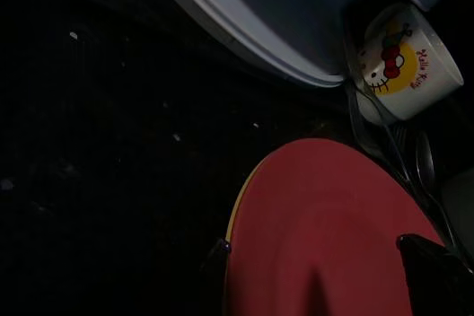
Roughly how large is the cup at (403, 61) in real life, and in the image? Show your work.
Actual size ≈ 8.9 cm
Edges: (375, 19), (431, 103)
Size in pixels = √((431 − 375)² + (103 − 19)²) = 101 px
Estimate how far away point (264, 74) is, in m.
0.249
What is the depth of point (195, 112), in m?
0.187
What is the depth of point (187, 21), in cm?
21.6
